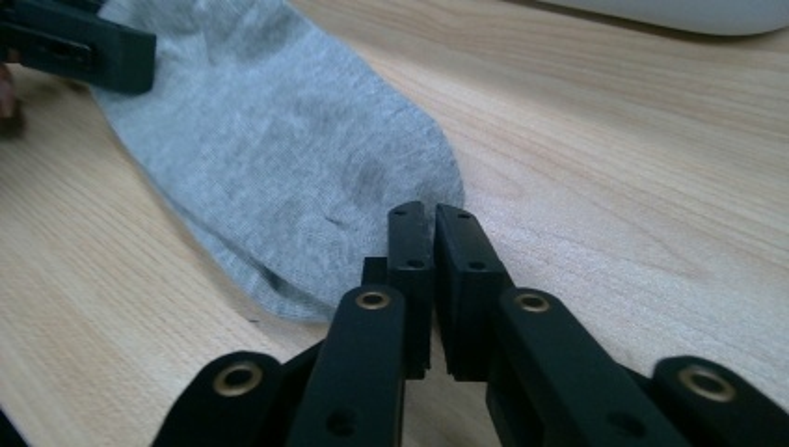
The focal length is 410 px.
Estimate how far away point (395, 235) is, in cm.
8.2
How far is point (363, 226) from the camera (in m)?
0.100
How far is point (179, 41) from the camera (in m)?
0.167
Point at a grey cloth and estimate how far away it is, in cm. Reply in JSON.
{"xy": [280, 146], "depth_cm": 11.7}
